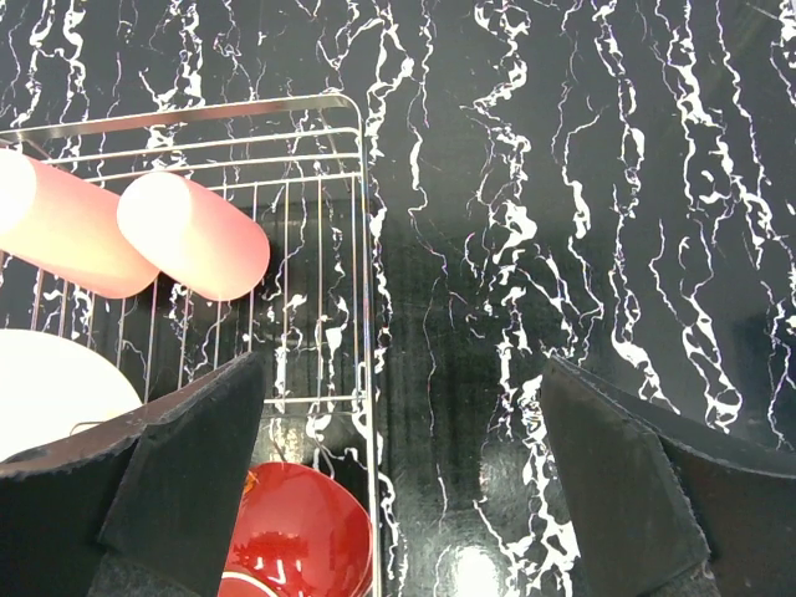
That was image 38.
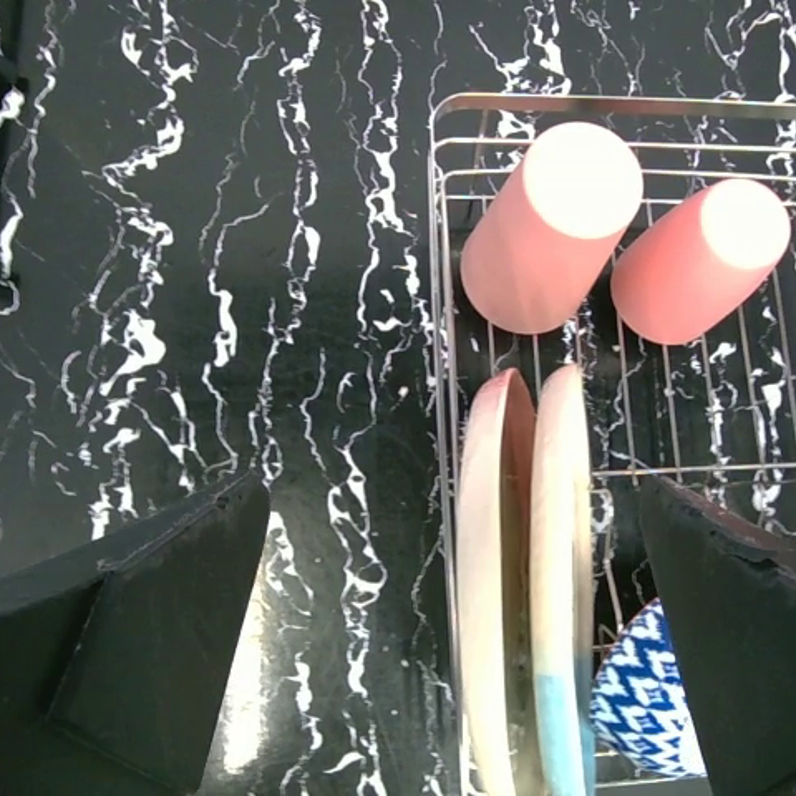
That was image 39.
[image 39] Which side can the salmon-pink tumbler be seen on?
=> right
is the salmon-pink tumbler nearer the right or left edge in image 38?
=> left
